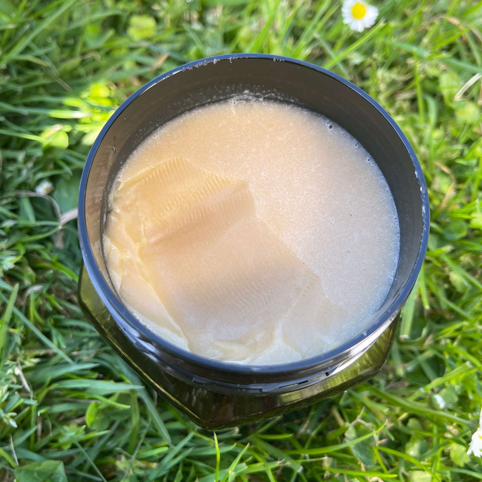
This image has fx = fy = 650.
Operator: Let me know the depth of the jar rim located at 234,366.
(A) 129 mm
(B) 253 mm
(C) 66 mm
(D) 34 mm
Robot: A
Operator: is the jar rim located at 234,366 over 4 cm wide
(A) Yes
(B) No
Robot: A
